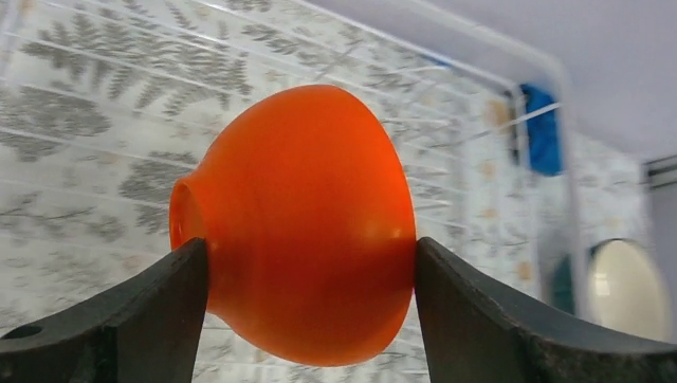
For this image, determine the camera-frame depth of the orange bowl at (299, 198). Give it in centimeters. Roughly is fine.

About 13 cm from the camera.

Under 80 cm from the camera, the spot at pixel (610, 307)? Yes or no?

Yes

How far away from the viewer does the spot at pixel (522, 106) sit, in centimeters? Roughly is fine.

I'd estimate 50 cm.

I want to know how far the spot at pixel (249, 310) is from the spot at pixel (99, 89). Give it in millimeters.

roughly 245 mm

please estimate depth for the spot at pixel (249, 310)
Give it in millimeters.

The camera is 133 mm from the spot at pixel (249, 310).

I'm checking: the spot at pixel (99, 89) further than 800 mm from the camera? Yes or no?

No

